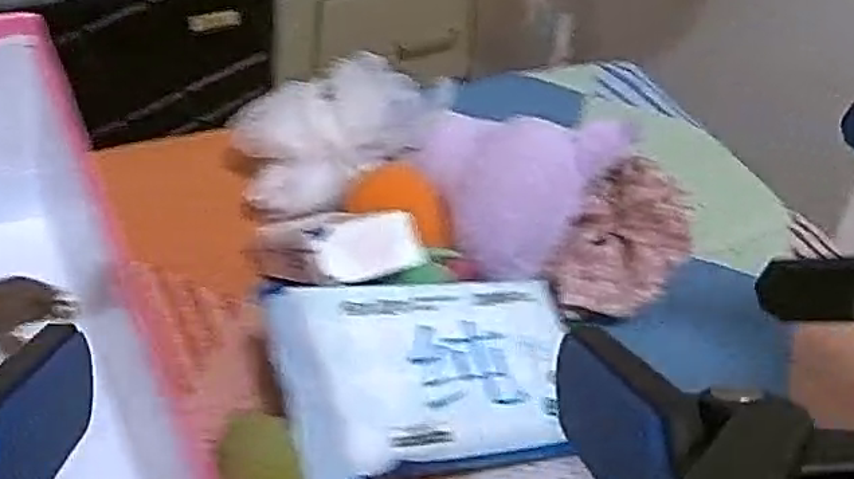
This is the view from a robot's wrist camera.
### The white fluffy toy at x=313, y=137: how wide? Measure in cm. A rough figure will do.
I'd estimate 5 cm.

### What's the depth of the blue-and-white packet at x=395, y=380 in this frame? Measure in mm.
346 mm or so.

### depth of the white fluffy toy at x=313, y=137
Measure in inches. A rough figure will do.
18 in, roughly.

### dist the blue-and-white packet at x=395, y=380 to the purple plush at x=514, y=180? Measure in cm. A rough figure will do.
12 cm

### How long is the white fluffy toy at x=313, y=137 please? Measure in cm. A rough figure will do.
Maybe 9 cm.

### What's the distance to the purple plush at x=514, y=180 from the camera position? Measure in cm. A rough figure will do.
43 cm from the camera.

